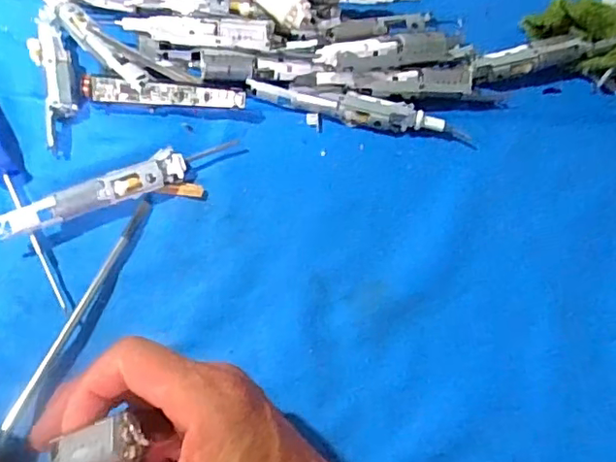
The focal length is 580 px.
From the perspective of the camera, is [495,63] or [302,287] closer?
[302,287]

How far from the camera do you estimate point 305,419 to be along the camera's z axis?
308 mm

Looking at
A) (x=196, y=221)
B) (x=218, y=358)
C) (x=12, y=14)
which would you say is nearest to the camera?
(x=218, y=358)

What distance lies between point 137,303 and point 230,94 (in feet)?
0.486

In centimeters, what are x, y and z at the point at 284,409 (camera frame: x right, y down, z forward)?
(-1.3, 9.5, 30.9)

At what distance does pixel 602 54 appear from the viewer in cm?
41.9

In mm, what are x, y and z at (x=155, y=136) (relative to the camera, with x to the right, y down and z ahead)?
(-101, -63, 378)

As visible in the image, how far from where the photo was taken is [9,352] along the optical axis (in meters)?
0.307

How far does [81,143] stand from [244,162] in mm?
108

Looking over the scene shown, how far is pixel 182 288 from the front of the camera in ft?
1.084

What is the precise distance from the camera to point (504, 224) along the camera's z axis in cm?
36.9

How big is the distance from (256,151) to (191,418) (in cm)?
19.7

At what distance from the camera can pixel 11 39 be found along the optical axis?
0.402 m

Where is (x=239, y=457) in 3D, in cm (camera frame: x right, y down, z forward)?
(-2.7, 8.9, 22.5)

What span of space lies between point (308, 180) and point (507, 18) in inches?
8.26

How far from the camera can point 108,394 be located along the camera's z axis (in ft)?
0.791

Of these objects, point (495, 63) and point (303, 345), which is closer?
point (303, 345)

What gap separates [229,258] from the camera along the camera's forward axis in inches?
13.42

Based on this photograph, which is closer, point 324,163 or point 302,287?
point 302,287

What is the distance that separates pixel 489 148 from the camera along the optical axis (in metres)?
0.393

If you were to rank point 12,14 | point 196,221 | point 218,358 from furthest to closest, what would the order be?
1. point 12,14
2. point 196,221
3. point 218,358

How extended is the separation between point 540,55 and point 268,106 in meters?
0.192

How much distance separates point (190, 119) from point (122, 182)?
69 millimetres
